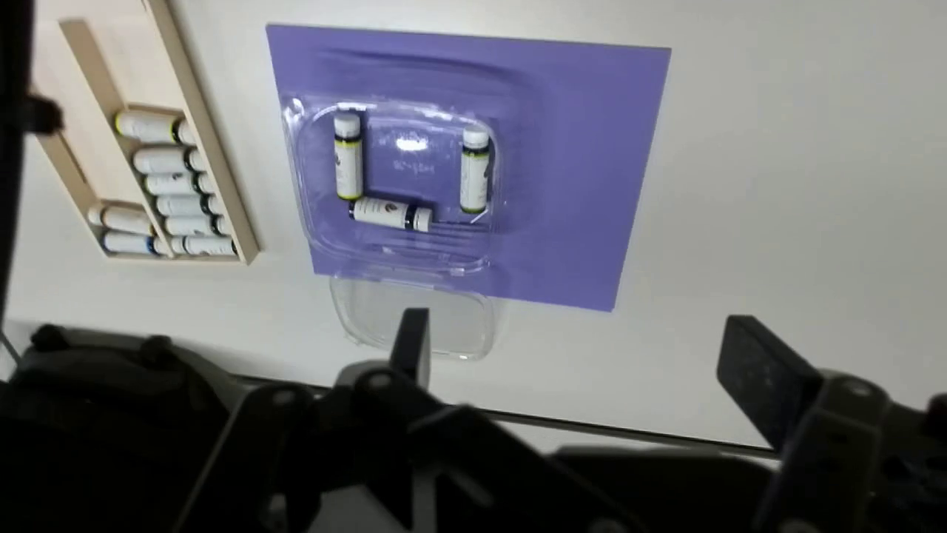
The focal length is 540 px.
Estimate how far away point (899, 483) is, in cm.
11.5
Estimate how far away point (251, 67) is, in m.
0.477
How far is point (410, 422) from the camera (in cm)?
9.8
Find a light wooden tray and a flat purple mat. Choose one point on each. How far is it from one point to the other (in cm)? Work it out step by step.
Light wooden tray: at (137, 55), depth ≈ 49.2 cm
Flat purple mat: at (584, 170), depth ≈ 48.2 cm
Gap in the image plane ≈ 41.6 cm
Depth gap = 49.2 − 48.2 = 1.0 cm
Straight-line distance = √(gap in the image plane² + depth gap²) = √(41.6² + 1.0²) = 41.6 cm
